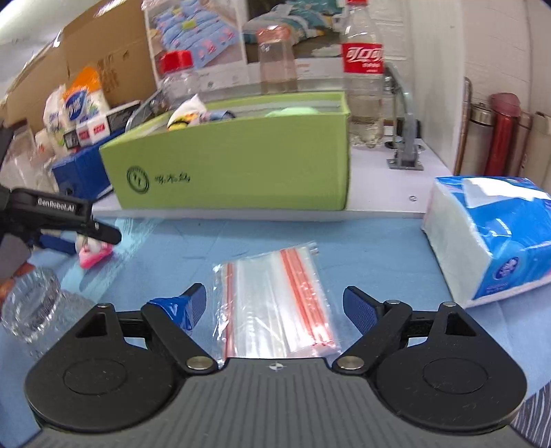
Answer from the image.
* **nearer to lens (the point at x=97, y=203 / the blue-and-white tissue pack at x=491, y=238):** the blue-and-white tissue pack at x=491, y=238
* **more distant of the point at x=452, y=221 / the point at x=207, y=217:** the point at x=207, y=217
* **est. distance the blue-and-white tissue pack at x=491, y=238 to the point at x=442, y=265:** 60 mm
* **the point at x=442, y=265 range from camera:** 172 mm
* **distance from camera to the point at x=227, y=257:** 221 mm
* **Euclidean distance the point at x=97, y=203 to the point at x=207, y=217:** 213 mm
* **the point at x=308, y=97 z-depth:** 314 mm
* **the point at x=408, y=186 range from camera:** 259 mm
